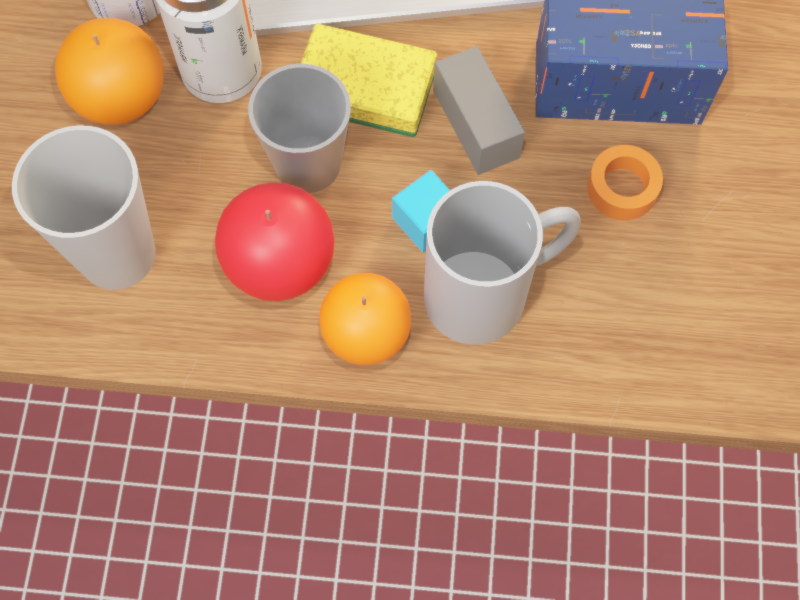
the spot at pixel column 789, row 270 observed depth ... 0.801 meters.
the cup at column 83, row 198 camera distance ... 0.774 meters.
the spot at pixel column 115, row 194 / the cup at column 83, row 198 distance ... 0.021 meters.
depth reading for the block at column 418, row 206 ... 0.780 meters.
